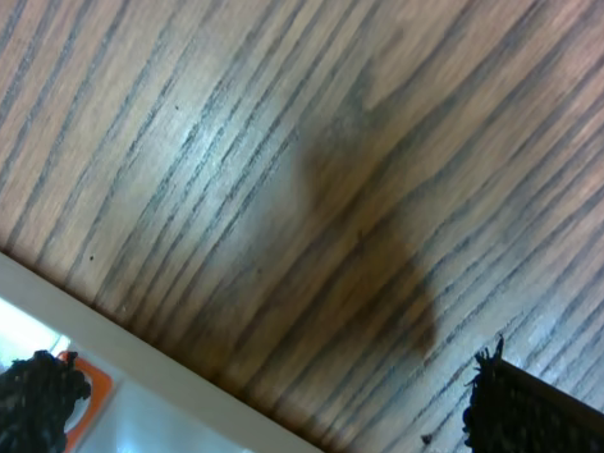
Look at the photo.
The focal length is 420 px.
depth reading for the spot at (434, 149): 10.9cm
real distance the spot at (83, 357) to the spot at (132, 356): 1.3cm
the spot at (434, 69) camera range: 10.5cm
